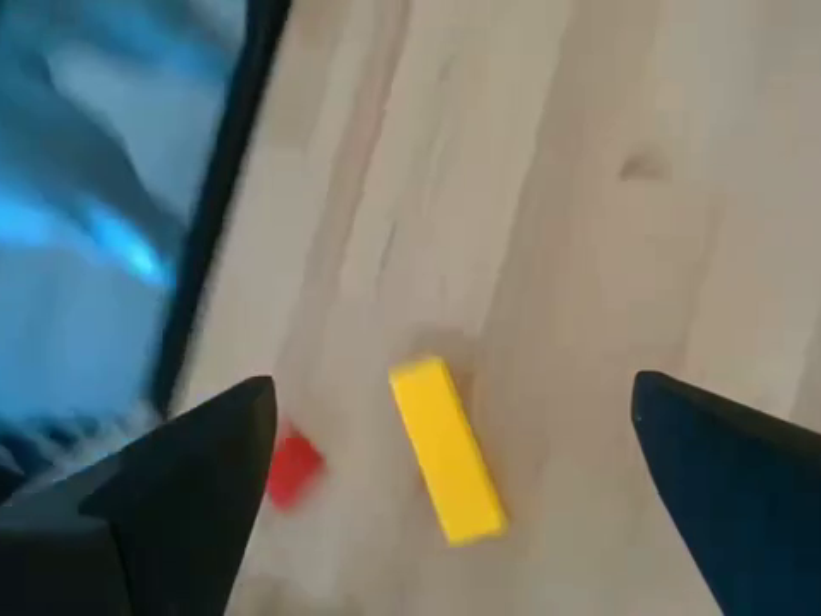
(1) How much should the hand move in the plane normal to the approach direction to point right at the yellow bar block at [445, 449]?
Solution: 0.8 cm to the right, 10.7 cm down.
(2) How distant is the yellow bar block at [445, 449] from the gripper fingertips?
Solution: Approximately 17.2 cm.
